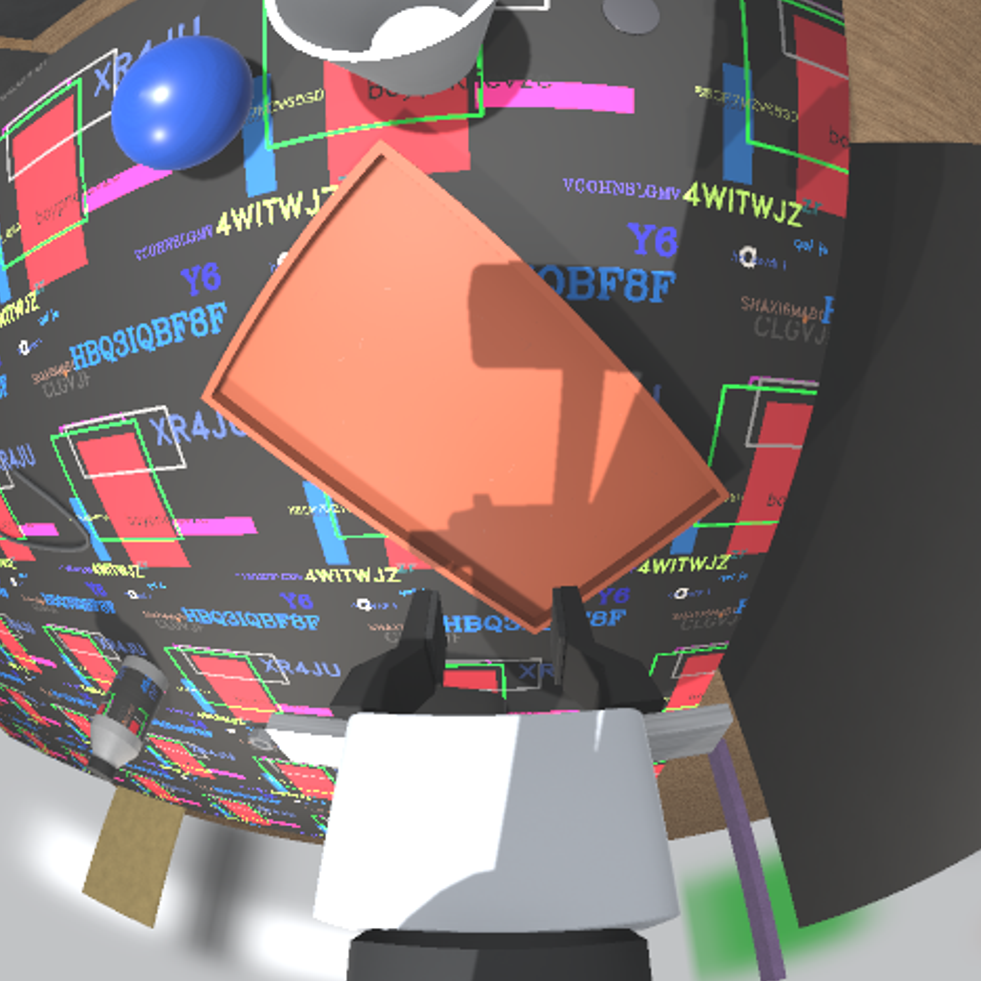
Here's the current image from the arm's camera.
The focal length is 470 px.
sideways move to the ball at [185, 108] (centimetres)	left: 11
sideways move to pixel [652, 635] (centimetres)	right: 11
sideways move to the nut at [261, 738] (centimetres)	left: 25
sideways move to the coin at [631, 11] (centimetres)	right: 6
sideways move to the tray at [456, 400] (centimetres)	left: 2
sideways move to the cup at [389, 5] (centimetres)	left: 4
